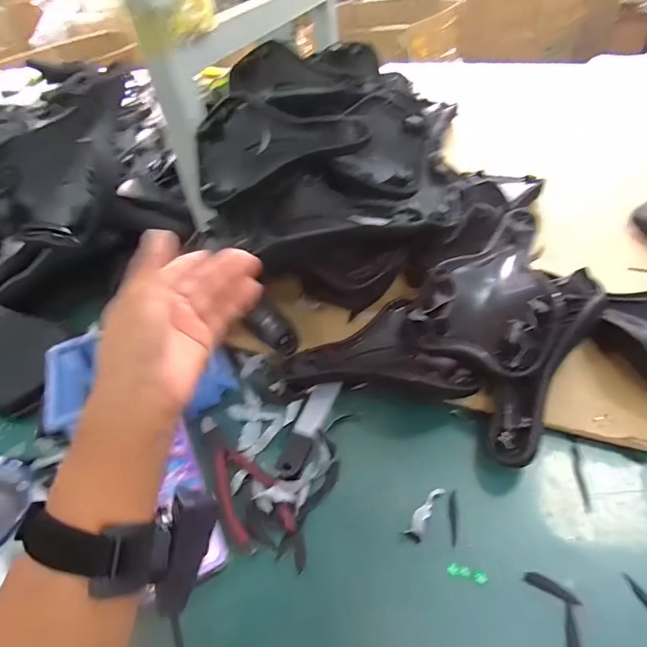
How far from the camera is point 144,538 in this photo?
25.2cm

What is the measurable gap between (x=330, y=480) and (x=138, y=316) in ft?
0.835

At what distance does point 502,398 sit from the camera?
45.0cm

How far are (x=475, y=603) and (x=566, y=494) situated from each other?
13.0 cm

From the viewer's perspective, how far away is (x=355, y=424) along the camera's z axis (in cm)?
45.7

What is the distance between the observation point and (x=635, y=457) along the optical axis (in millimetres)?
414

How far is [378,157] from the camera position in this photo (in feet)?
1.799

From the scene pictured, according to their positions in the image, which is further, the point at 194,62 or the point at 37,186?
the point at 194,62

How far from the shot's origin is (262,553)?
0.380m

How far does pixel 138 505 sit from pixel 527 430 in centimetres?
33.3

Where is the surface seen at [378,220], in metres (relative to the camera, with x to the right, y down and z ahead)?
(0.061, -0.116, 0.483)

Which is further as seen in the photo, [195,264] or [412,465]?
[412,465]

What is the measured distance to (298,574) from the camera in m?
0.370

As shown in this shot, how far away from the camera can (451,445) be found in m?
0.433

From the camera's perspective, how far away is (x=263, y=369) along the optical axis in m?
0.524

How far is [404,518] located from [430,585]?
55 millimetres

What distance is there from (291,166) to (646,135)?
0.884m

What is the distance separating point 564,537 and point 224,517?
300 millimetres

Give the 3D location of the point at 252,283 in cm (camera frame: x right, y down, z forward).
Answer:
(-5.3, -3.0, 32.5)

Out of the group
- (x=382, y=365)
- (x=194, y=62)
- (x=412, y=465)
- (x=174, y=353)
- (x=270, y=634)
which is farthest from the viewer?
(x=194, y=62)

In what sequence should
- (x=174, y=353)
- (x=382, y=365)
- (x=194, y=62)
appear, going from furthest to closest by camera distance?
(x=194, y=62) → (x=382, y=365) → (x=174, y=353)

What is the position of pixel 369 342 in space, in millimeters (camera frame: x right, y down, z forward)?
(53, 22, 491)
